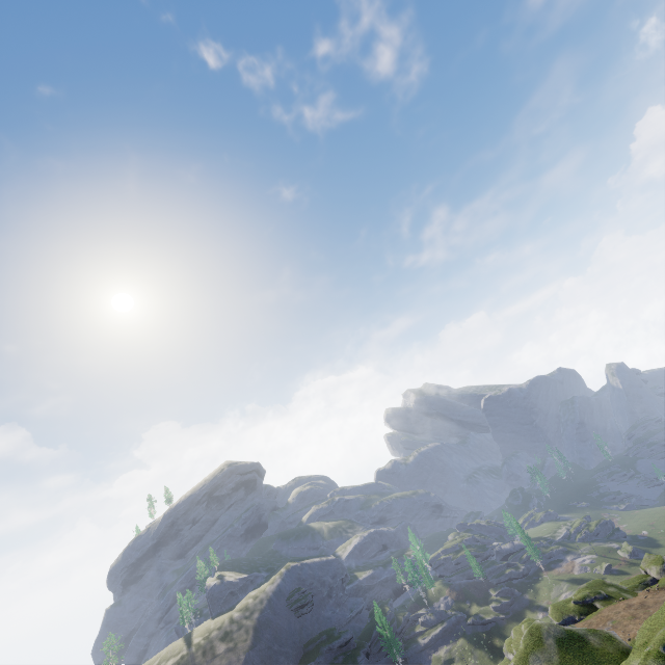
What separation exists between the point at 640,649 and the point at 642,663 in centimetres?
134

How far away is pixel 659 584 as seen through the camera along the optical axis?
1700 inches

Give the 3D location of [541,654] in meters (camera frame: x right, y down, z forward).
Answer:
(17.10, 26.27, 27.16)

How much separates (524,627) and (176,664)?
3079 inches

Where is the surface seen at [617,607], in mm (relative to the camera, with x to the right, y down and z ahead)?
(34366, 33114, 40062)

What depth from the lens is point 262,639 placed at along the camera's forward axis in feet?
262

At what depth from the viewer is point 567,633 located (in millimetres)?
27844

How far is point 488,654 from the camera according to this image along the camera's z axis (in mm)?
74750

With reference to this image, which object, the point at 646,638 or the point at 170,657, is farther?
the point at 170,657

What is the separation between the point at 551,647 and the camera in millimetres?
27312

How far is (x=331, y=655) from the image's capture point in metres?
77.1

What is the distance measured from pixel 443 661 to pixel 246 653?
4567 centimetres

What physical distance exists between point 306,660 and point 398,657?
21.8 m

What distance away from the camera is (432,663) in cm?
7825

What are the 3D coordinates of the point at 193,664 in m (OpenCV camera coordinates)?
(-31.47, 75.32, 75.44)

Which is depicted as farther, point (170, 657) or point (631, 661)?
point (170, 657)

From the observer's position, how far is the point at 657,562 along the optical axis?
46562mm

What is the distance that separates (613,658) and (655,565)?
32.8m

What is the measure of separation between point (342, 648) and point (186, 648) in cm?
3721

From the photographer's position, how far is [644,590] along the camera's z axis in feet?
140
